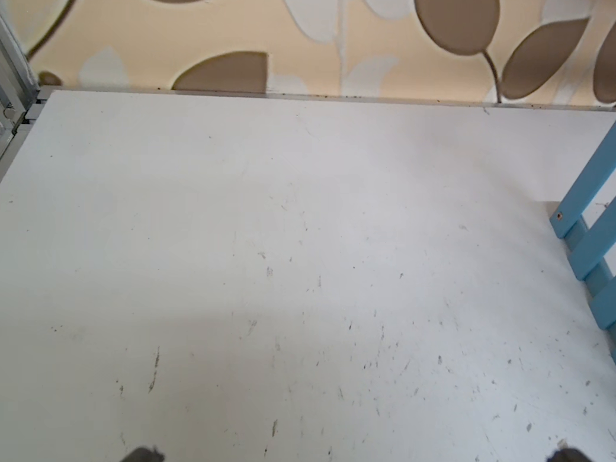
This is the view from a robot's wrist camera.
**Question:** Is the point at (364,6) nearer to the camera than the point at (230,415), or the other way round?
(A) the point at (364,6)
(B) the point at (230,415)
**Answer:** B

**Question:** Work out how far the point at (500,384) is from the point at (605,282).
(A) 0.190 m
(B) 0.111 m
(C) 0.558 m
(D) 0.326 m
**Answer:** B

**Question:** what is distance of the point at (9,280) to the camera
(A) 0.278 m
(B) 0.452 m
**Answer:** A

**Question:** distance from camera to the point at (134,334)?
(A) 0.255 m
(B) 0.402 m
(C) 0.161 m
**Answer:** A

